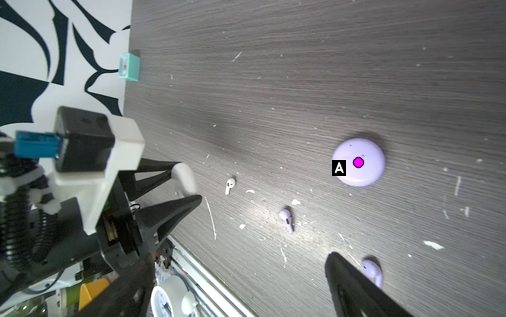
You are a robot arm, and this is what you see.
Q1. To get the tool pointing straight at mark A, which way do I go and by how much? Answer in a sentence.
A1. Slide 12.6 cm right and 0.2 cm up.

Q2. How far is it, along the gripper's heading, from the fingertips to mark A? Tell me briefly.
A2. About 10.3 cm.

